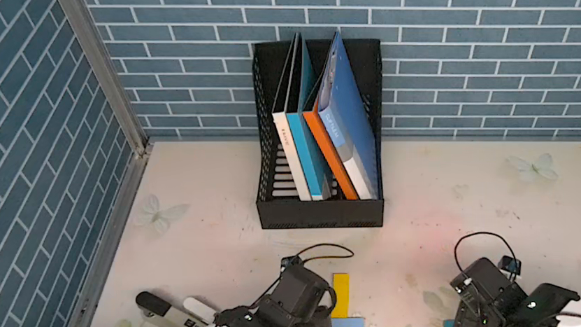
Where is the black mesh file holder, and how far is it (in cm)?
(319, 145), 92.0 cm
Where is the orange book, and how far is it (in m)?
(349, 194), 1.013 m
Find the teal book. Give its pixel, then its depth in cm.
(307, 142), 89.8 cm
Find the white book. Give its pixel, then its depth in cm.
(283, 124), 86.0 cm
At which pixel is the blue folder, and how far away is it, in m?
(351, 132), 0.965 m
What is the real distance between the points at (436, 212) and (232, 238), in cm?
43.3
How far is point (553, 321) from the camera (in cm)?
58.8
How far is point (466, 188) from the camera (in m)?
1.159
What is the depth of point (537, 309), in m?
0.622
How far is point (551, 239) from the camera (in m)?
1.069
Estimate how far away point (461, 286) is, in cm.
69.8
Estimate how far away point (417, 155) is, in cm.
120.7
